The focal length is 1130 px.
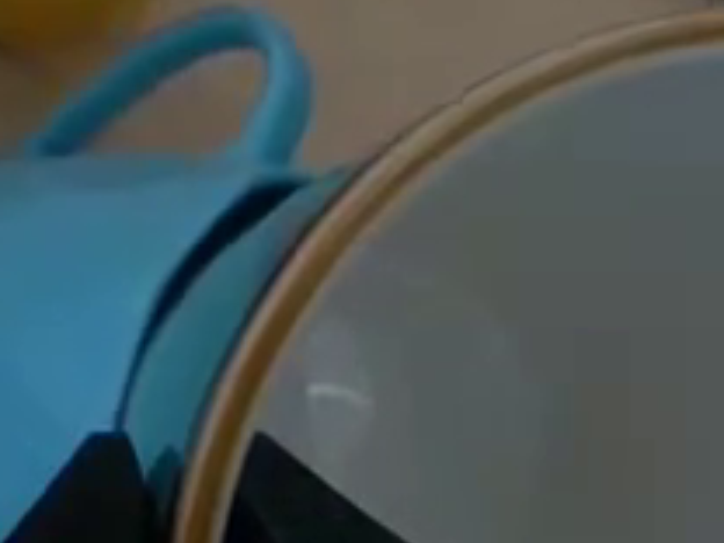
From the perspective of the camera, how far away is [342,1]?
301 mm

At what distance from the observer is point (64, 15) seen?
24.1 centimetres

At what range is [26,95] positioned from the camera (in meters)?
0.274

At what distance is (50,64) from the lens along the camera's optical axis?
0.910 feet

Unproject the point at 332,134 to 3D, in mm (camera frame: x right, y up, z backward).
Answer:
(-9, 35, -298)

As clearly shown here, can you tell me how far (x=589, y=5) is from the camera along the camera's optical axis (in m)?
0.322

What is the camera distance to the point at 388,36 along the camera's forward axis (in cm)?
30.5

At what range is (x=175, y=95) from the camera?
0.290 m

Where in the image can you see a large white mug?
[701, 461]

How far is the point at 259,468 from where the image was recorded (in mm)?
96
